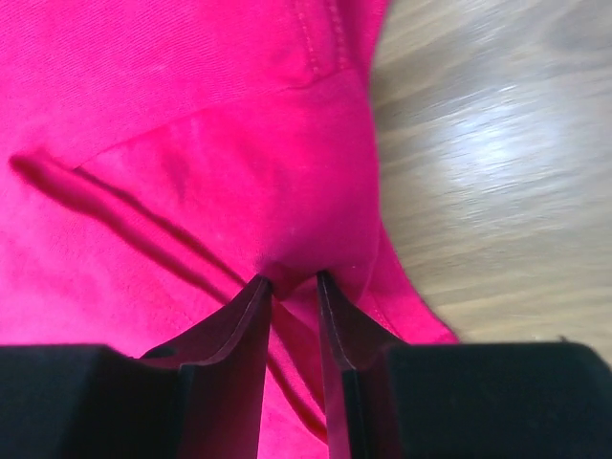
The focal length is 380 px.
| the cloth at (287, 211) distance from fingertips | 1.2 inches. |
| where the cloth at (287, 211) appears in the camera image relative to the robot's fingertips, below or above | Above. |
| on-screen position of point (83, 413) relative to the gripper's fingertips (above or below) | Below. |
